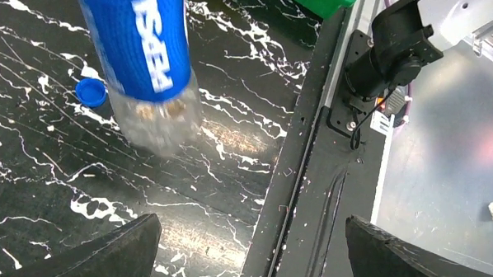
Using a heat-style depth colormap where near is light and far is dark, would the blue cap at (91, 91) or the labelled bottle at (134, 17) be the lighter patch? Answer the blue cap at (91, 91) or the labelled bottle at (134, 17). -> the labelled bottle
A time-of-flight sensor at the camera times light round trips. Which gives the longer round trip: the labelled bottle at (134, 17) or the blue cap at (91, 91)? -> the blue cap
